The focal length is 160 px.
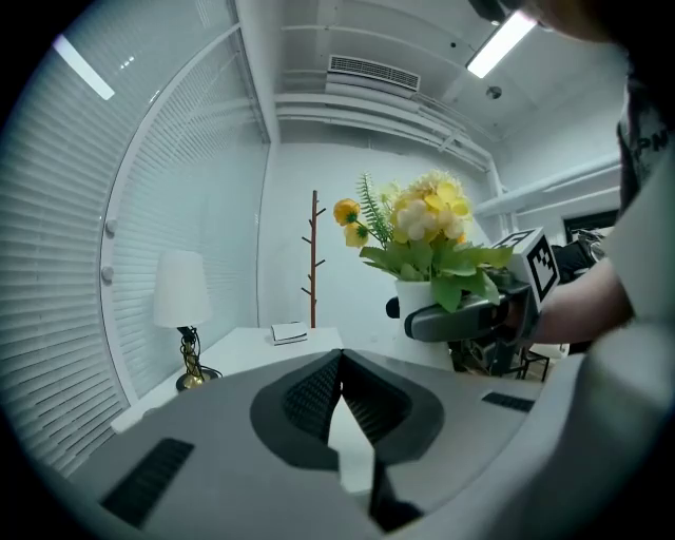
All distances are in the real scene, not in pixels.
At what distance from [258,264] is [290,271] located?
0.300 m

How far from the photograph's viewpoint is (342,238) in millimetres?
1527

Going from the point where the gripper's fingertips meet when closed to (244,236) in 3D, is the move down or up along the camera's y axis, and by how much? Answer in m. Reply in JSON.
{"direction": "up", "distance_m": 0.287}

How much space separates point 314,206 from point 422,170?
1.516m

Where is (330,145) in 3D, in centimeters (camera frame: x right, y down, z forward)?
(-10.4, -140.0, 151.4)

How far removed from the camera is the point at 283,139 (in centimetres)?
144.3

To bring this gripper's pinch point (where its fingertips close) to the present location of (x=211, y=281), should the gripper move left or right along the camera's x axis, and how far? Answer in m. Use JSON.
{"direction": "left", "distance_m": 0.630}

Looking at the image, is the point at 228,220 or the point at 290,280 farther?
the point at 290,280

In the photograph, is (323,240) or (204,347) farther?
(323,240)

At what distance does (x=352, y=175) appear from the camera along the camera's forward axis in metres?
1.543

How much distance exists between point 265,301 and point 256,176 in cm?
111.9

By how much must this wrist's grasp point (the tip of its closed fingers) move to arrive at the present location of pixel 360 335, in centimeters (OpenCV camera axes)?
(19.8, 62.3, 143.5)

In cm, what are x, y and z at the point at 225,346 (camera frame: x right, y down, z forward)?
(-51.5, 34.6, 58.4)

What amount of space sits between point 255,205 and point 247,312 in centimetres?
86.1

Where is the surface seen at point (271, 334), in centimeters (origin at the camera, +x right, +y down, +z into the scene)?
(-35.4, 33.8, 75.4)

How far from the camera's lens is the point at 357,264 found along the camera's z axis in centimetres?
154.3

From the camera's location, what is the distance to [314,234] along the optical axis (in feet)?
3.650

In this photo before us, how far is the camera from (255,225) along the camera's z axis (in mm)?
1208

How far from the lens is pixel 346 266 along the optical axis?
1.531 meters

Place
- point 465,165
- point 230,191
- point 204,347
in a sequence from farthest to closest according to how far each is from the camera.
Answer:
point 465,165
point 230,191
point 204,347

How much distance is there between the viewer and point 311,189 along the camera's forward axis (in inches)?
58.70

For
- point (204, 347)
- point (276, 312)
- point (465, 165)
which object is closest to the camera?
point (204, 347)

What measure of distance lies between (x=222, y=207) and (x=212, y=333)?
2.145 feet

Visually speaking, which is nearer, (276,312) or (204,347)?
(204,347)

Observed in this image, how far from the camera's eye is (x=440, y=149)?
1.516 metres

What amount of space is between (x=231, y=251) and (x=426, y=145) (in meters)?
2.546

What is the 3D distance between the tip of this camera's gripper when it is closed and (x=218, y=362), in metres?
0.654
